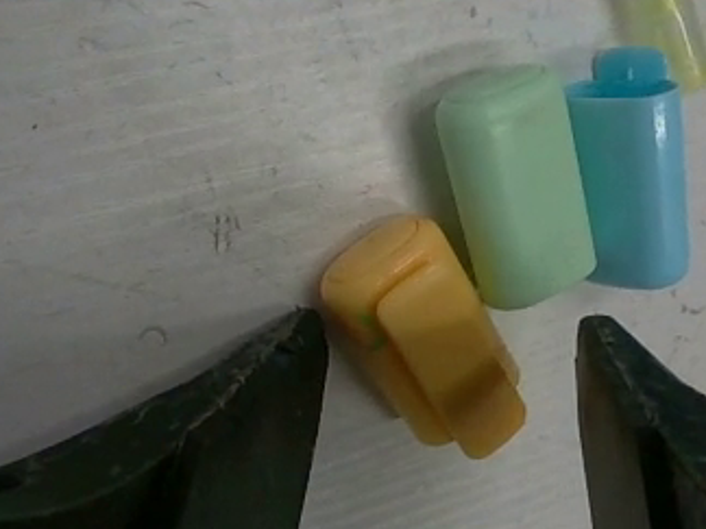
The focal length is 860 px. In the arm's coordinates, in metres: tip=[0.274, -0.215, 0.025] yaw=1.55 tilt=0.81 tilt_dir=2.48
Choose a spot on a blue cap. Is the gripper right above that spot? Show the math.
Blue cap: at (626, 109)
Where the gripper would land: (445, 332)
Offset right in the picture ≈ 0.034 m
Offset up in the picture ≈ 0.038 m
Picture right, in the arm's axes = (cos(yaw), sin(yaw)) = (cos(1.55), sin(1.55)) = (0.021, 1.000)
Picture up, in the arm's axes = (-sin(yaw), cos(yaw)) = (-1.000, 0.021)
Move = offset right × picture right + offset up × picture up = 0.034 × (0.021, 1.000) + 0.038 × (-1.000, 0.021) = (-0.037, 0.035) m
Goal = tip + move = (0.274, -0.215) + (-0.037, 0.035) = (0.237, -0.180) m
Distance to move = √((-0.037)² + 0.035²) = 0.051 m
Lined up (within 0.02 m)? 0.051 ≥ 0.02, so no
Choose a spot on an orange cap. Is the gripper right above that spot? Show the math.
Orange cap: at (397, 292)
Where the gripper would land: (445, 332)
Offset right in the picture ≈ -0.010 m
Offset up in the picture ≈ 0.010 m
Picture right, in the arm's axes = (cos(yaw), sin(yaw)) = (cos(1.55), sin(1.55)) = (0.021, 1.000)
Picture up, in the arm's axes = (-sin(yaw), cos(yaw)) = (-1.000, 0.021)
Move = offset right × picture right + offset up × picture up = -0.010 × (0.021, 1.000) + 0.010 × (-1.000, 0.021) = (-0.010, -0.010) m
Goal = tip + move = (0.274, -0.215) + (-0.010, -0.010) = (0.264, -0.225) m
Distance to move = √((-0.010)² + (-0.010)²) = 0.014 m
Lined up (within 0.02 m)? 0.014 < 0.02, so yes
